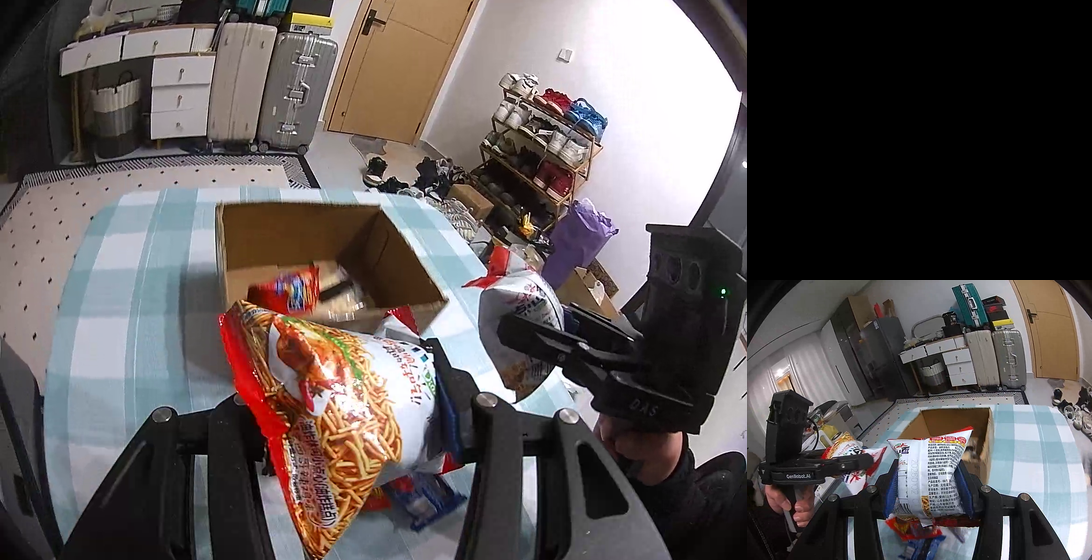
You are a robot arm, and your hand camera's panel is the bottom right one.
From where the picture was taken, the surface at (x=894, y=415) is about 196 cm away.
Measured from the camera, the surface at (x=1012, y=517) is 5 cm away.
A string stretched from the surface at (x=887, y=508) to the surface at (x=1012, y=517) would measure 8 cm.
